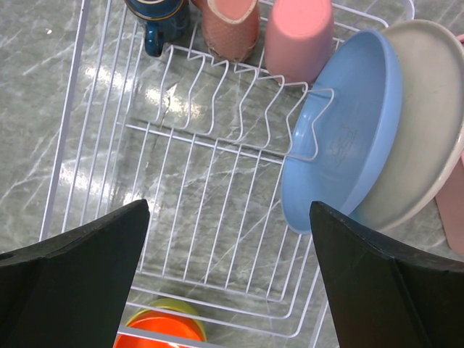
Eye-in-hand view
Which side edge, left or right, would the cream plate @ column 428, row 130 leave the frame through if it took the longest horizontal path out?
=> left
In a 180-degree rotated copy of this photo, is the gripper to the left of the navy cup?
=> yes
